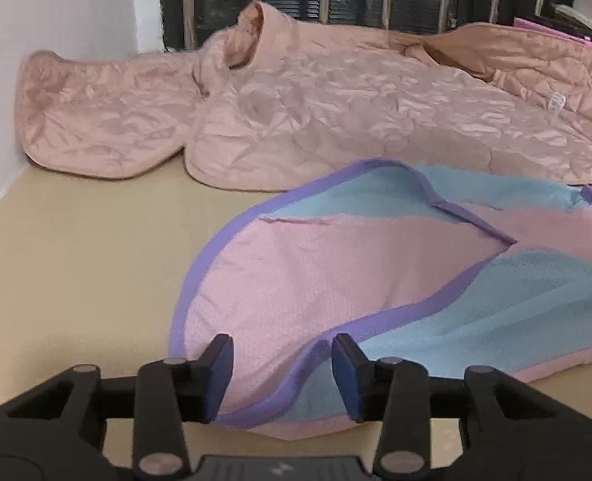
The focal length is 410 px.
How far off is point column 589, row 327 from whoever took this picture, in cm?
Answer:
19.1 cm
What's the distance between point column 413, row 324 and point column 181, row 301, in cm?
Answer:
12.0 cm
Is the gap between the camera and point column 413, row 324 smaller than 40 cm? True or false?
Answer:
true
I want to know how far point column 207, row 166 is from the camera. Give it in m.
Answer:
0.328 m
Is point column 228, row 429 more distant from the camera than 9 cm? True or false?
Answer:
true
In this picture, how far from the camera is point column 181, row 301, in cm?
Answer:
21.4 cm
